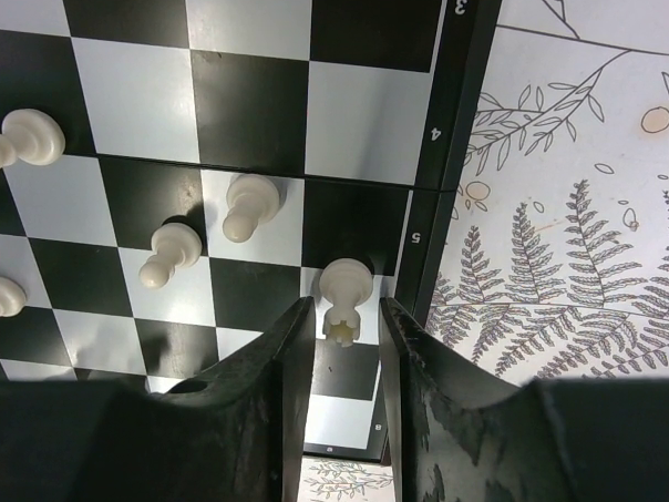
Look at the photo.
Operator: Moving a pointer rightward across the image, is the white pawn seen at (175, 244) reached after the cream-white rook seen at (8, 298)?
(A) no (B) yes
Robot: B
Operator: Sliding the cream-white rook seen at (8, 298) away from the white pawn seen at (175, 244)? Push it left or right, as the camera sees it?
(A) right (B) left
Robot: B
